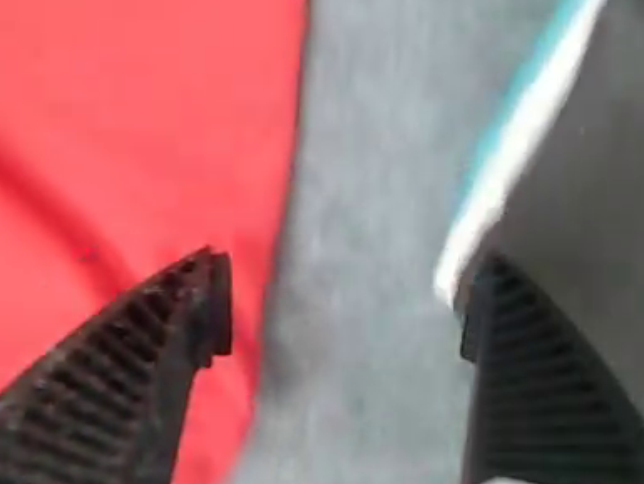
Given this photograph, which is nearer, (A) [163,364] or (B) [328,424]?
(A) [163,364]

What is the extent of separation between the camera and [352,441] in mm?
240

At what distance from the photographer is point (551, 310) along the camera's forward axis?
11.7cm

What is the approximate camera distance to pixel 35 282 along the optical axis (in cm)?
20.9

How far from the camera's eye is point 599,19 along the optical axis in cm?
13.6

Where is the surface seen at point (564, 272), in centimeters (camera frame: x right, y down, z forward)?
(4.2, 0.5, 13.6)

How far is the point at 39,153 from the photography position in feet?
0.618

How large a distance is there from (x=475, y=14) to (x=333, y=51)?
0.109 ft

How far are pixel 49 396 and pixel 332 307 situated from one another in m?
0.124

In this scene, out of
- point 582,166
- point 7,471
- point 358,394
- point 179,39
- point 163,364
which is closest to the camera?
point 7,471

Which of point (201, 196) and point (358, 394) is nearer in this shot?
point (201, 196)

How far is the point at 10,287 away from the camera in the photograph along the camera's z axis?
0.688 feet

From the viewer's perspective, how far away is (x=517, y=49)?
176 mm

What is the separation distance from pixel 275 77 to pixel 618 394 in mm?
109

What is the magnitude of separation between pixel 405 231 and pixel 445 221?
0.011 metres

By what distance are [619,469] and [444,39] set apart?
11.2 cm

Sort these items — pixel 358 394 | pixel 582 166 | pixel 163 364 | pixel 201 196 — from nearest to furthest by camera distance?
pixel 163 364, pixel 582 166, pixel 201 196, pixel 358 394

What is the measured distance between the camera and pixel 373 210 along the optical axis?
0.198 metres

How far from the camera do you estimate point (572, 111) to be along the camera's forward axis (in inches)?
5.12

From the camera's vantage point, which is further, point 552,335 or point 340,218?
point 340,218

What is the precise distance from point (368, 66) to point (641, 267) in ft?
0.252

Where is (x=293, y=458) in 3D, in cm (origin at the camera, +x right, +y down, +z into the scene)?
(-0.9, 6.7, 24.4)

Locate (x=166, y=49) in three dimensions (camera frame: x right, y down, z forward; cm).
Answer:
(-3.7, -4.5, 17.5)
